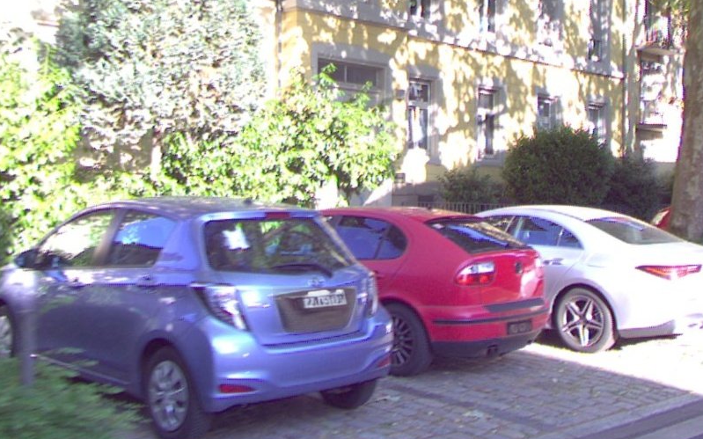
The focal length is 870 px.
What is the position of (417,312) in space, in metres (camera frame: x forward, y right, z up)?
(7.45, 0.55, -0.75)

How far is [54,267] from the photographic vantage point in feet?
21.8

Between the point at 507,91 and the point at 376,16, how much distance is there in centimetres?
685

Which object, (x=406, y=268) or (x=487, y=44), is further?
(x=487, y=44)

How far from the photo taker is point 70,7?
16.6 meters

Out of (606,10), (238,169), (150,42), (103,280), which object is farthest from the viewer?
(606,10)

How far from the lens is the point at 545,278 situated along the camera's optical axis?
26.9ft

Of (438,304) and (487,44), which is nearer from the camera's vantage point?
(438,304)

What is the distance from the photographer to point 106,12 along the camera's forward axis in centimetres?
1328

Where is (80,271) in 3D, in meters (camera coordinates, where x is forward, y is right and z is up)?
(6.27, -1.97, -0.37)

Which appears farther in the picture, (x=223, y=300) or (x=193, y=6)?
(x=193, y=6)

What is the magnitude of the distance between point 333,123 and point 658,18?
65.6 ft

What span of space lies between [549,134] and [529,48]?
4975 millimetres

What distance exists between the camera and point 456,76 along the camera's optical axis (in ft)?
82.0

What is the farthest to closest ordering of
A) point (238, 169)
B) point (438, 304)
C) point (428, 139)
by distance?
point (428, 139) > point (238, 169) > point (438, 304)

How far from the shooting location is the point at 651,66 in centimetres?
3379

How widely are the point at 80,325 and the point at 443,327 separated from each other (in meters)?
2.93

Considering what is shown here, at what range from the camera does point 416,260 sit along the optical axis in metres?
7.53

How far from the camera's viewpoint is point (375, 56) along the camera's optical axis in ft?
71.1

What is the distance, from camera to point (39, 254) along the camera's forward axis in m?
6.78

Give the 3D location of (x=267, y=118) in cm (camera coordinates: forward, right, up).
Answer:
(1755, -171, 197)

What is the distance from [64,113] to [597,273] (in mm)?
7712

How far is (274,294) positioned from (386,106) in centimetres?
1318
